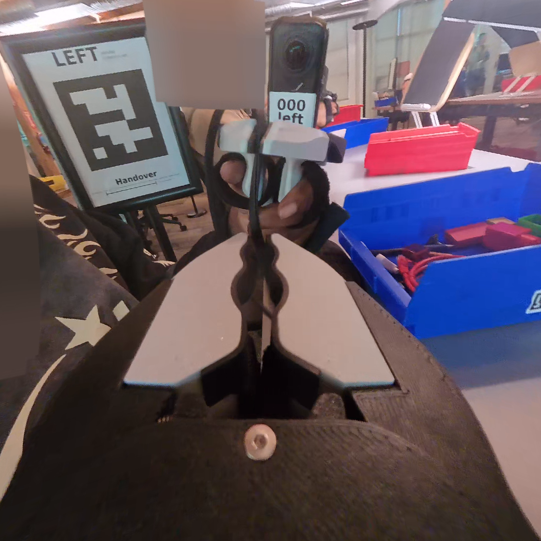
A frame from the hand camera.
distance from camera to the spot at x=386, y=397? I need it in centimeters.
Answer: I'd estimate 6.5 centimeters.
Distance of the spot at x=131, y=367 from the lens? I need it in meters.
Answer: It's about 0.067 meters away.
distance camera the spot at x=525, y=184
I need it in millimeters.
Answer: It's roughly 420 millimeters from the lens.
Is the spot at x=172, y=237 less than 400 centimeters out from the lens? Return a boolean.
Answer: True
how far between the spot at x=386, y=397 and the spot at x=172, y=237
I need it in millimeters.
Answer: Best guess: 2895 millimeters.
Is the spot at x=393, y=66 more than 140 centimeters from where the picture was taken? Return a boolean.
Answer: True
